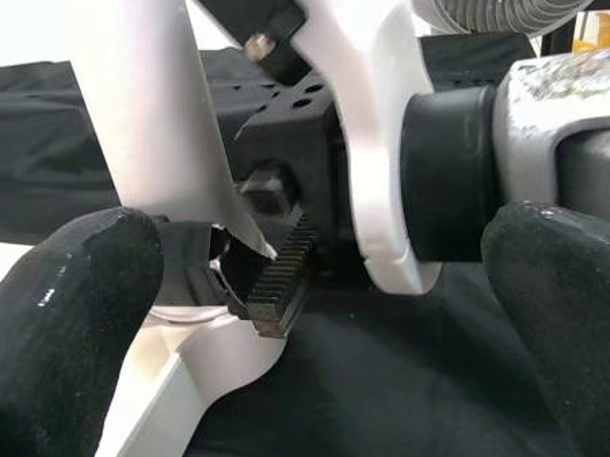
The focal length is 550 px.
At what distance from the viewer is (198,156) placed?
0.147 meters

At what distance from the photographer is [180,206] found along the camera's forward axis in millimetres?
151

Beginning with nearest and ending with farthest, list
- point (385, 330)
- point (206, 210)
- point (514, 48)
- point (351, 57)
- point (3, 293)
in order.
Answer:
point (3, 293) → point (351, 57) → point (206, 210) → point (385, 330) → point (514, 48)

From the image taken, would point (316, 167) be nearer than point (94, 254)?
No

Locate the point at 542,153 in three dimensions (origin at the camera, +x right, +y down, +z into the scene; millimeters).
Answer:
(49, -16, 117)

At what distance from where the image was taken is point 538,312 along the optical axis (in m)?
0.086

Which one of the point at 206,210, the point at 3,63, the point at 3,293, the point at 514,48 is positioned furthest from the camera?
the point at 3,63

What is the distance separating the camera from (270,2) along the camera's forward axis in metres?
0.116

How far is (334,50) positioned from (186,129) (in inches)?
1.80

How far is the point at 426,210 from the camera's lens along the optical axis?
0.437 ft

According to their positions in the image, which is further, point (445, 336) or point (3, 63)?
point (3, 63)

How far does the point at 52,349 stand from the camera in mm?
62

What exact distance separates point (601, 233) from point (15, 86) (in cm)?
51.7

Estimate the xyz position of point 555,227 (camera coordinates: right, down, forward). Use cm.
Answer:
(3.7, 0.0, 8.4)

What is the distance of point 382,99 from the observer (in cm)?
12.4

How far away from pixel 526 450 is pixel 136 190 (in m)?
0.130

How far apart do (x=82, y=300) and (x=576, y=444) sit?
2.75 inches

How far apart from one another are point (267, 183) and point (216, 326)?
52 millimetres

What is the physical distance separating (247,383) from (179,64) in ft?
0.354

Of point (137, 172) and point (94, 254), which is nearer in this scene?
point (94, 254)

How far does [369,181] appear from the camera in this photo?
5.08 inches

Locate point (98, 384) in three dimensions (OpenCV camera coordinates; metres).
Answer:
(-0.027, 0.020, 0.072)

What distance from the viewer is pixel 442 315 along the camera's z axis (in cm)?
20.4
